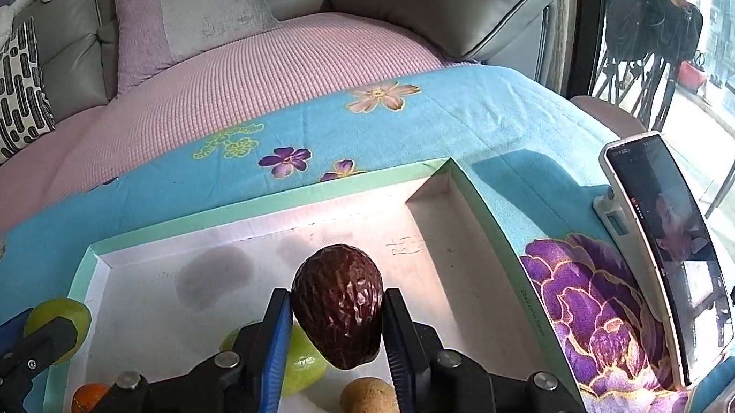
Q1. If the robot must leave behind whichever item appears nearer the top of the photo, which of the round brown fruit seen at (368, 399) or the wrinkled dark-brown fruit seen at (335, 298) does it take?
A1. the round brown fruit

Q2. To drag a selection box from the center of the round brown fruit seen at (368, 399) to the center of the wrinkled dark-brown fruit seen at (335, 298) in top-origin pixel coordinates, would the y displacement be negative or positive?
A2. negative

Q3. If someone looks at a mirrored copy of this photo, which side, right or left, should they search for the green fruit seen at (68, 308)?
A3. right

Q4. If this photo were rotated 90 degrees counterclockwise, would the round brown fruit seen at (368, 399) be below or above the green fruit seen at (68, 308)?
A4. above

